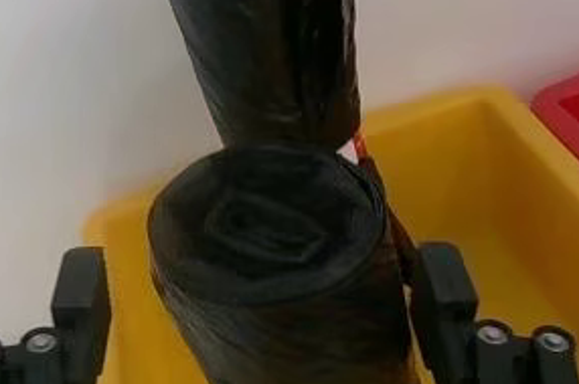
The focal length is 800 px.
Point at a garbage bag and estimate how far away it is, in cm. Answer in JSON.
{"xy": [274, 261], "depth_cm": 15.3}
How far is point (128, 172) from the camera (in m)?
0.349
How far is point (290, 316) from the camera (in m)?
0.150
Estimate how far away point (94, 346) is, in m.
0.161
